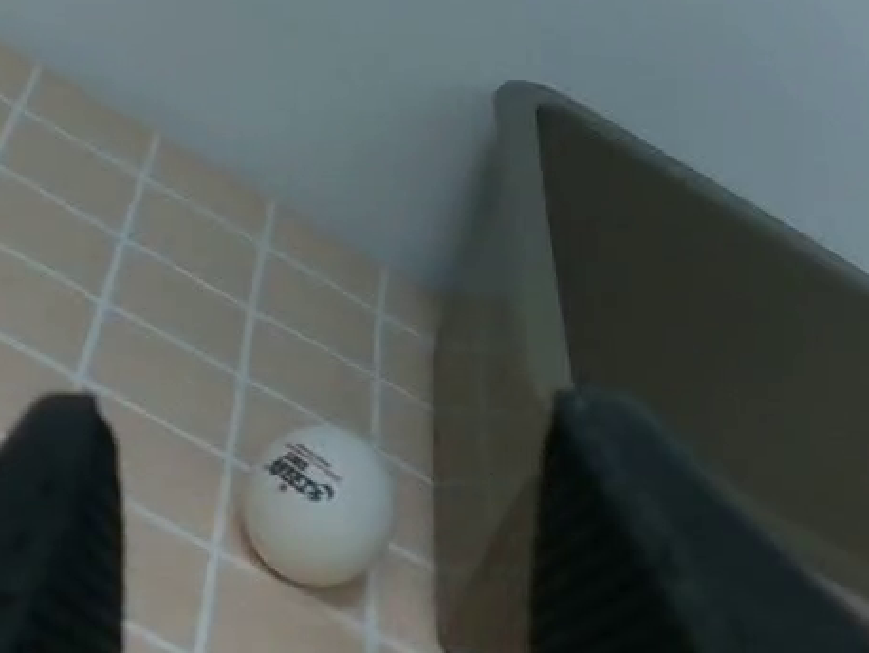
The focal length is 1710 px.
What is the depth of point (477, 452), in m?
0.478
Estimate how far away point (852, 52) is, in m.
0.580
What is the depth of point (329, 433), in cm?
44.5
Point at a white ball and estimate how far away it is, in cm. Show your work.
Location: (319, 513)
Edge pixels: (265, 561), (373, 452)
Size in pixels = sqrt((373 - 265)**2 + (561 - 452)**2) = 153 px
True size ~ 3.9 cm
Distance = focal length * true size / size in pixels = 1710 * 3.9 / 153 = 43.6 cm
